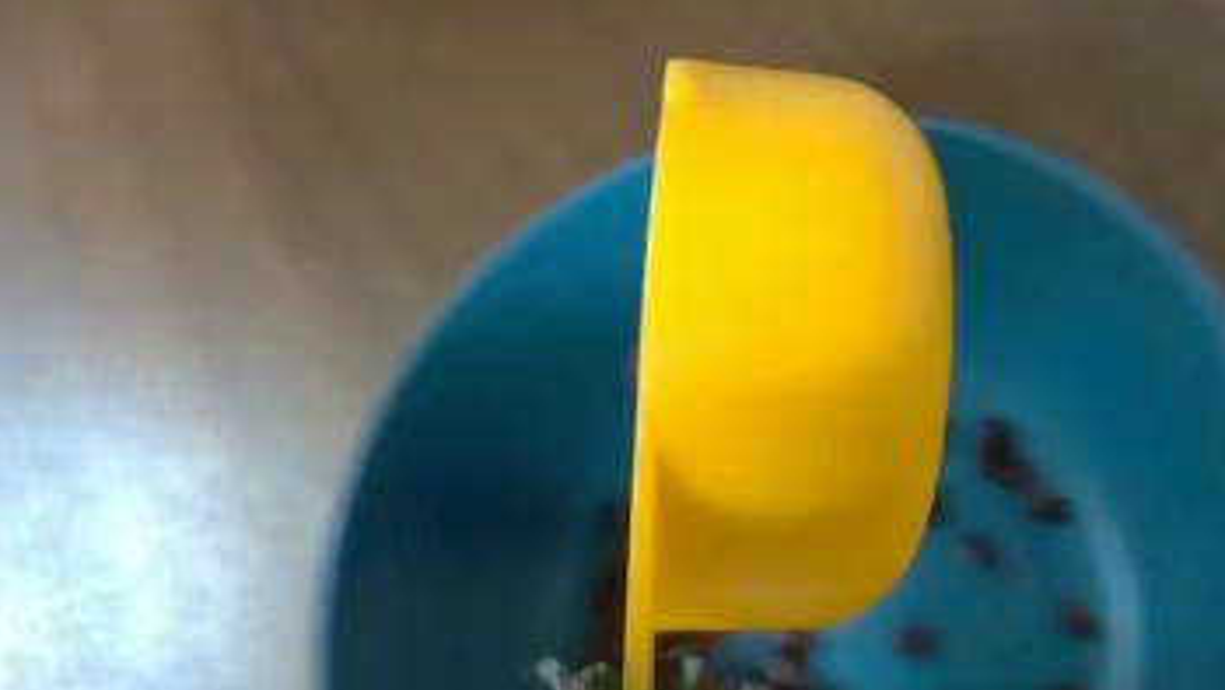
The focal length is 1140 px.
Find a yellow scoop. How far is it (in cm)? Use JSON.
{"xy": [796, 236], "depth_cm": 10.5}
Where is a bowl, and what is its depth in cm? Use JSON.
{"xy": [1100, 593], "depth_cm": 22.3}
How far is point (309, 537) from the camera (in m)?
0.35
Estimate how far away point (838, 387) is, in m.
0.10
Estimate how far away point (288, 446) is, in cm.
37.2
